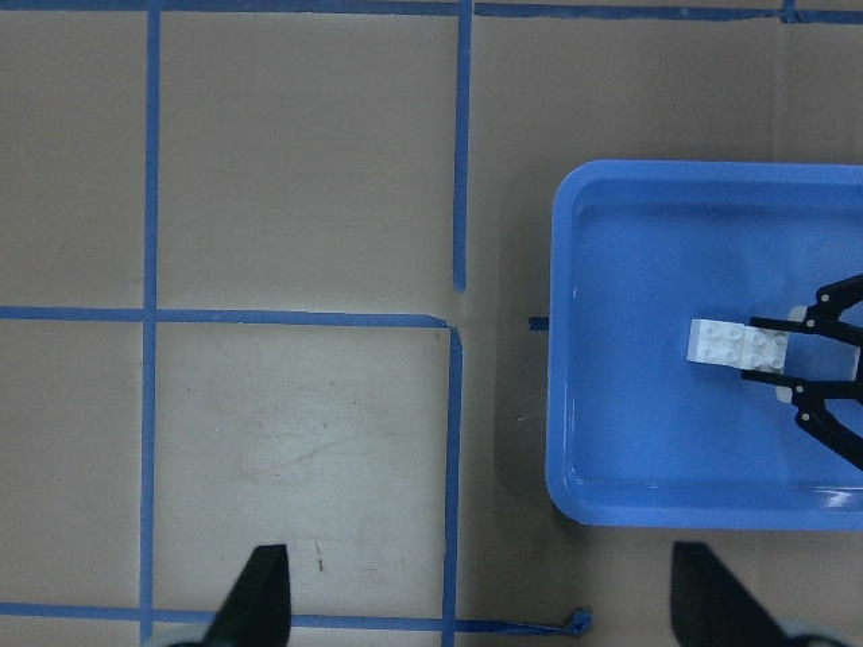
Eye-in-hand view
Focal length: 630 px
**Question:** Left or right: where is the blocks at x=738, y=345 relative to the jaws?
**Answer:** Right for the blocks at x=738, y=345.

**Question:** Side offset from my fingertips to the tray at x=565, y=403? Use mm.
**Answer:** Around 80 mm right.

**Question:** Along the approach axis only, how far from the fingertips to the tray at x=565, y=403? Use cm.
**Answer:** 29.3 cm in the pointing direction.

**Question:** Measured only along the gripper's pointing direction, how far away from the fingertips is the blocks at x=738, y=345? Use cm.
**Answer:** About 30.5 cm.

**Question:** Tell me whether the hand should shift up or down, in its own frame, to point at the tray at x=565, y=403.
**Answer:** It's down.

